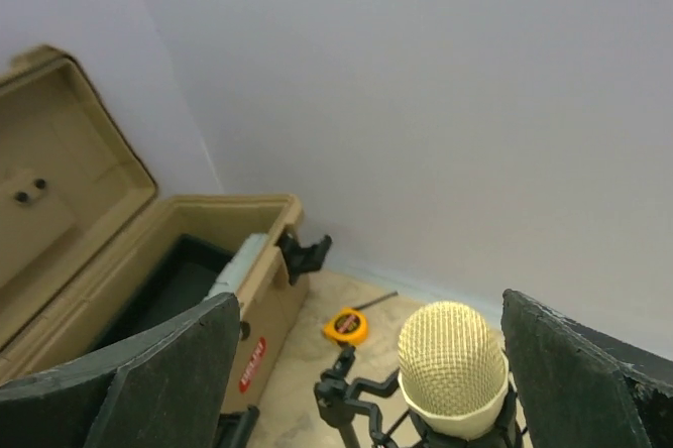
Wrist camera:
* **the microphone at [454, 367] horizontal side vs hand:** Right.
